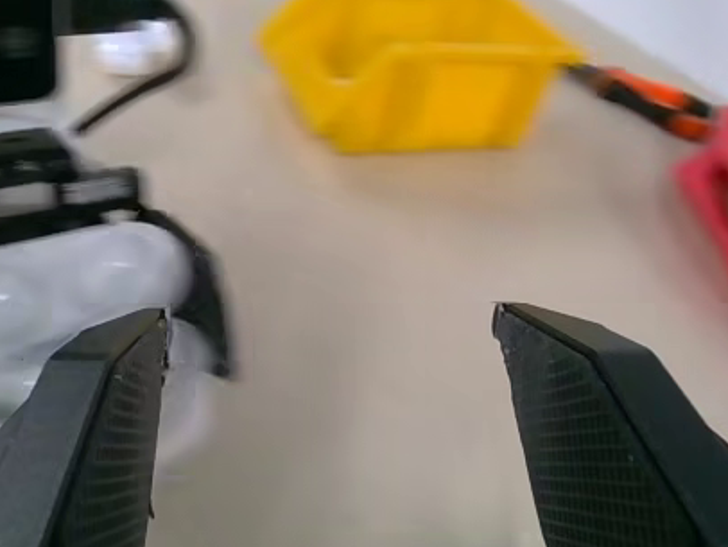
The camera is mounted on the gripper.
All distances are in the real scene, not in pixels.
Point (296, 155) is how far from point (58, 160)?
~9.6 inches
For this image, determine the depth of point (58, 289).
~5.9 inches
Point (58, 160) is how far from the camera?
~7.9 inches
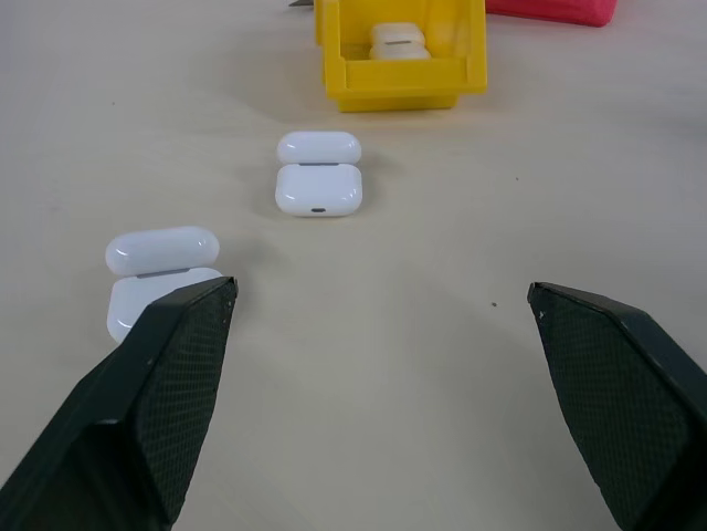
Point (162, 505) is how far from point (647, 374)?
~2.9 inches
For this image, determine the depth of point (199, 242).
~7.7 inches
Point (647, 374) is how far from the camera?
~2.5 inches
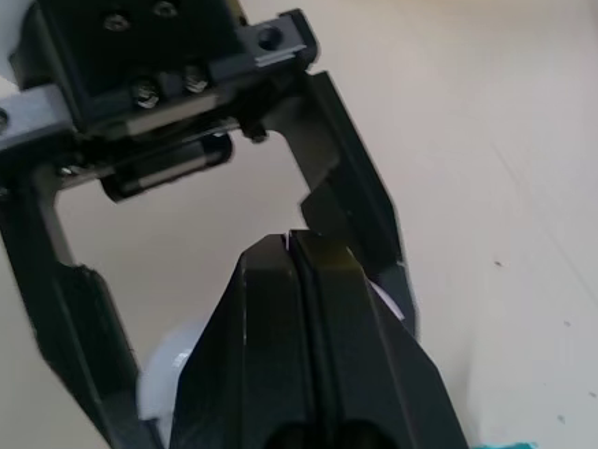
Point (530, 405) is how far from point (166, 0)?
~8.7 inches
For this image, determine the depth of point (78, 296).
~4.2 inches
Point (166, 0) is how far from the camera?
~4.2 inches
